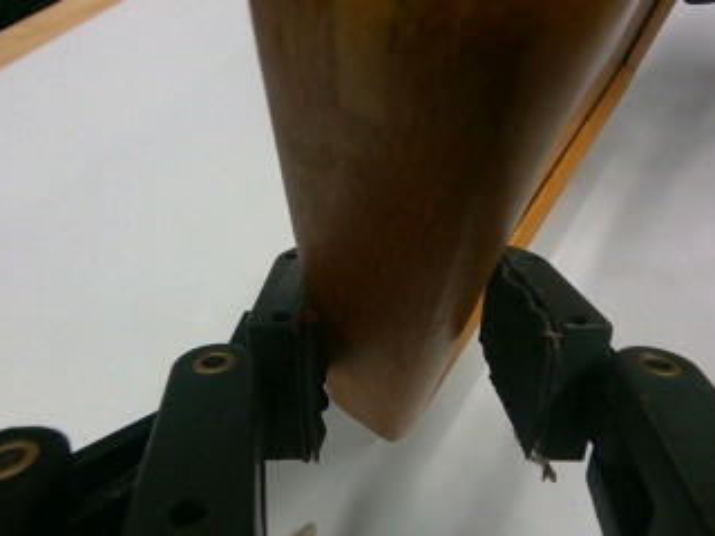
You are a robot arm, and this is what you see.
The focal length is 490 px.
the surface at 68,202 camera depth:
8.4 inches
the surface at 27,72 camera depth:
10.9 inches
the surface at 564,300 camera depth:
3.0 inches
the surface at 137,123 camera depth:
9.5 inches
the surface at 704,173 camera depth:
7.9 inches
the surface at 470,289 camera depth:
2.7 inches
